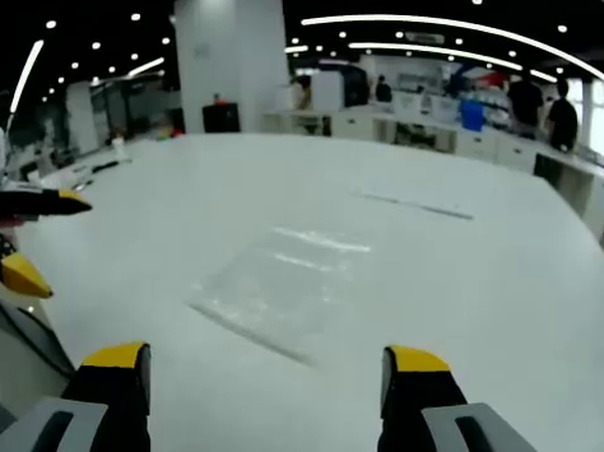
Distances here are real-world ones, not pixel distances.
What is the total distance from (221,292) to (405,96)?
7.904ft

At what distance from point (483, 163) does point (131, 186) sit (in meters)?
1.277

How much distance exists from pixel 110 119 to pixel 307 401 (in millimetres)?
6244

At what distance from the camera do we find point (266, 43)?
2.648m

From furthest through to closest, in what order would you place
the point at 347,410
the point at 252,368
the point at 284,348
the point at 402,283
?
the point at 402,283 → the point at 284,348 → the point at 252,368 → the point at 347,410

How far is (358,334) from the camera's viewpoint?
0.262 metres

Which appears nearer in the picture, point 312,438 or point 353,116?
point 312,438

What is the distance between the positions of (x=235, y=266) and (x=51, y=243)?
43.9 centimetres

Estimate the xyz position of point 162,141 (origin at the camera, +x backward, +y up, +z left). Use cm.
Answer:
(-139.9, 50.6, 82.4)

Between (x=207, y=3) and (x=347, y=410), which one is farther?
(x=207, y=3)

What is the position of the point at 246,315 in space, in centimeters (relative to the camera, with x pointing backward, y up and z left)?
(-28.5, -10.0, 6.0)

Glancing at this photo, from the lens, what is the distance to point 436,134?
4.114 meters

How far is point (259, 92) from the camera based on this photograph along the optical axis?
272.7 centimetres

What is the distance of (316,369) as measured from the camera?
225 millimetres

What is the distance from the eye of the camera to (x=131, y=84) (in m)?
4.350

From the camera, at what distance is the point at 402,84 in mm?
5478

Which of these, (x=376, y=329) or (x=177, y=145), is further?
(x=177, y=145)

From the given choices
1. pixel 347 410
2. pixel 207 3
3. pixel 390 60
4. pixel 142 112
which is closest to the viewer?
pixel 347 410

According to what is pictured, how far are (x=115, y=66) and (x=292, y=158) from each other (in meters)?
5.888

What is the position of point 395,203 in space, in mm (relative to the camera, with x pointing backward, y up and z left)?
(-548, 47, -200)

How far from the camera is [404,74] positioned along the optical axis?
5.361m

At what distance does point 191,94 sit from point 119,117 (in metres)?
3.215

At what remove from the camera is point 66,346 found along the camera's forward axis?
20.0cm
